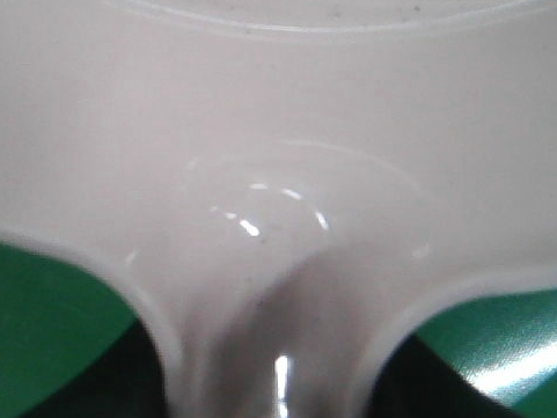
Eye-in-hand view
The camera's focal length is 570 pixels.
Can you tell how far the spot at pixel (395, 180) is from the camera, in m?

0.113

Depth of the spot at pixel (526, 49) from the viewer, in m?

0.114

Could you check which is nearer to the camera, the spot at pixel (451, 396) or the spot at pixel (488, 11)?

spot at pixel (451, 396)

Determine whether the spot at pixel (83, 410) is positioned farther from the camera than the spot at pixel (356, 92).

no

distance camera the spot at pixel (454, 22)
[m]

0.116

